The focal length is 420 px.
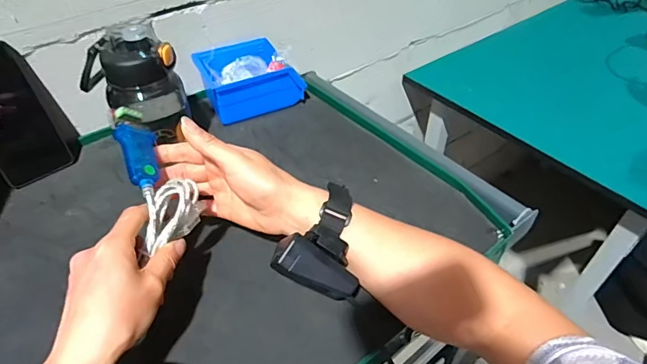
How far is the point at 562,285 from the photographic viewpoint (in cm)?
143.2

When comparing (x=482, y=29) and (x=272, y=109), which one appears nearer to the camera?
(x=272, y=109)

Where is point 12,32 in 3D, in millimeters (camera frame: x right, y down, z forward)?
(-344, -166, 471)

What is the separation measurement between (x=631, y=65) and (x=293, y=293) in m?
1.061

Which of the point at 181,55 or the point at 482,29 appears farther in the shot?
the point at 482,29

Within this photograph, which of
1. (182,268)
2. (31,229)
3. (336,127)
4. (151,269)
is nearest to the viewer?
(151,269)

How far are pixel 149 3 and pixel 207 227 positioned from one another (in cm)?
31.1

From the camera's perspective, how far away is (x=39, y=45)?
496 millimetres

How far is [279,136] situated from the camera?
0.602 m

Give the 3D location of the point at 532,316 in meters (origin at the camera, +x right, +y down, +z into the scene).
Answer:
(0.172, 0.111, 0.350)

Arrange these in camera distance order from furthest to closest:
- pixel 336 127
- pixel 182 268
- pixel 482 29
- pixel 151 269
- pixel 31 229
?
1. pixel 482 29
2. pixel 336 127
3. pixel 31 229
4. pixel 182 268
5. pixel 151 269

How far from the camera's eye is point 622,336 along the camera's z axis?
4.320 ft

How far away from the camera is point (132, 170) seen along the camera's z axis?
366mm

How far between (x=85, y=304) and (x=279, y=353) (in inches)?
6.45

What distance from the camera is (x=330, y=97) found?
67.3 cm

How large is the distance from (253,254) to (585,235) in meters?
1.515

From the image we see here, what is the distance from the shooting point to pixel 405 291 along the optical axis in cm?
36.4

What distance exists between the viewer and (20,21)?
1.546 feet

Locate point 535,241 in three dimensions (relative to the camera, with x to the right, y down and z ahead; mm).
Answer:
(830, 232, 1666)

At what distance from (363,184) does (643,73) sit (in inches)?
35.05

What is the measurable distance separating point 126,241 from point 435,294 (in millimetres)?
254

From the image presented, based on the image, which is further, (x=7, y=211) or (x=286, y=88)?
(x=286, y=88)

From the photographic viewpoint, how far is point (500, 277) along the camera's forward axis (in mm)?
363
